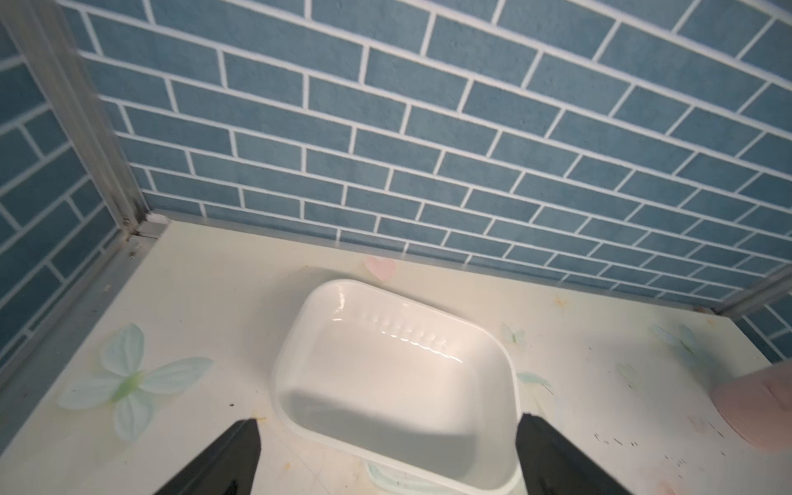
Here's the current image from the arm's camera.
the storage box at pixel (394,386) distance (gripper tips):
10 inches.
